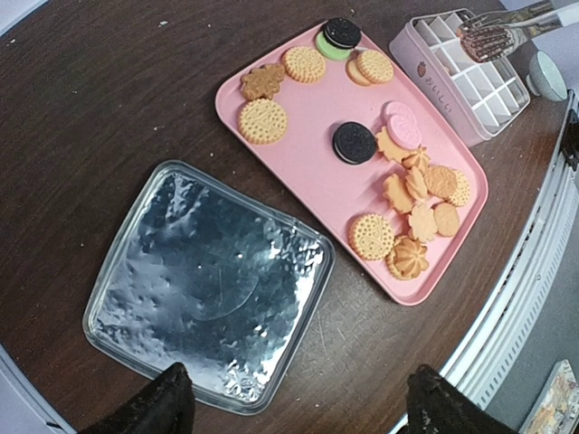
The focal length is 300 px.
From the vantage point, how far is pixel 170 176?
0.260m

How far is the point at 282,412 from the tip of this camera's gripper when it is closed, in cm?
21.3

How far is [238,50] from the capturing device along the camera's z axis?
296 millimetres

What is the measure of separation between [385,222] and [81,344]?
0.320 meters

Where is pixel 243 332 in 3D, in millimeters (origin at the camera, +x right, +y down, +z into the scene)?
(-49, 96, 261)

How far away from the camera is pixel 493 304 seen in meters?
0.349

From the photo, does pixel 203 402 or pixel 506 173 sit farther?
pixel 506 173

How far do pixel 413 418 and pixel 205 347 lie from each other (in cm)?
21.0

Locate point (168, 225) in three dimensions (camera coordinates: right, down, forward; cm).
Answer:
(-11.4, 0.0, 25.5)

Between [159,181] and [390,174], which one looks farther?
[390,174]

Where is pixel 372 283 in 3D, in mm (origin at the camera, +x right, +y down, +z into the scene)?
(76, 59, 303)

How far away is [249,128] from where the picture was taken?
10.82 inches

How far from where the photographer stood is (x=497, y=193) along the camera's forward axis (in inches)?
14.75

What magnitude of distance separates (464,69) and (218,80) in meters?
0.312

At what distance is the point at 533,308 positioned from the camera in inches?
14.66

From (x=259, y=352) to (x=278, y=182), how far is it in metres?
0.160

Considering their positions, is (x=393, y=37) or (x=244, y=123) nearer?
(x=244, y=123)

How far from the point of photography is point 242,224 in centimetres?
27.3

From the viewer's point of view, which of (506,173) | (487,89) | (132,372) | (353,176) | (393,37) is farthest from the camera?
(506,173)

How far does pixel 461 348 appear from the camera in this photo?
0.326 meters

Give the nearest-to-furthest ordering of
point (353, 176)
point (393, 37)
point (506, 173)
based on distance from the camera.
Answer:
point (353, 176), point (393, 37), point (506, 173)

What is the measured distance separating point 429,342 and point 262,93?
327 millimetres

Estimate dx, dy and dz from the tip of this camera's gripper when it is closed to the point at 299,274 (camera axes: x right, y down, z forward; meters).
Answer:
(0.001, -0.008, 0.189)

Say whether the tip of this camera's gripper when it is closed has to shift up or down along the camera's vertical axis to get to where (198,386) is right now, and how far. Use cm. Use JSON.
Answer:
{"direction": "down", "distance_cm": 9.3}

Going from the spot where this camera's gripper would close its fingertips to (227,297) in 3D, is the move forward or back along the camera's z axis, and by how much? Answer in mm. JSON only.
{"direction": "forward", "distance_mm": 169}

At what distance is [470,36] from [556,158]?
39.9 centimetres

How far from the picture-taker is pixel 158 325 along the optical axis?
241 mm
